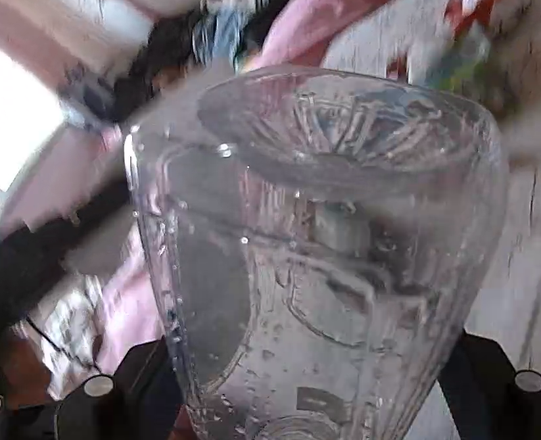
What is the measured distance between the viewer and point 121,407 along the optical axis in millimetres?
75

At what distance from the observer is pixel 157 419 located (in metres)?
0.081

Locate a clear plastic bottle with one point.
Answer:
(313,263)

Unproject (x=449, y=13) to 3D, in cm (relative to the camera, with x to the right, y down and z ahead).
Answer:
(15.0, -17.8, 29.0)

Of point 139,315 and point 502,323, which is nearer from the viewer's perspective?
point 502,323

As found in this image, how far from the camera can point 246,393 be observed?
0.086 meters

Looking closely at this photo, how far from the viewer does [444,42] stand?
0.224m

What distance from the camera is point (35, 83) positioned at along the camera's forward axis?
138.1cm

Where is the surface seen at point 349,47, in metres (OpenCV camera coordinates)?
(0.102, -0.231, 0.500)

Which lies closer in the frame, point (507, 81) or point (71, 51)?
point (507, 81)

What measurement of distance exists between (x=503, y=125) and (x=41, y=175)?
65.65 inches

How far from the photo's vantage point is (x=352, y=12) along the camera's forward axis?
1.970 feet

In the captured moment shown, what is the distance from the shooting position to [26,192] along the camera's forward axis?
1.432 meters

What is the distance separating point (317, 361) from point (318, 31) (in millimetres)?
619

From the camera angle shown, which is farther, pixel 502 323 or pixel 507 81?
pixel 507 81

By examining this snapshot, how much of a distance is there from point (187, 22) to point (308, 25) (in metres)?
0.848

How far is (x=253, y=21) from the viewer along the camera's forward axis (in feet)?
2.941
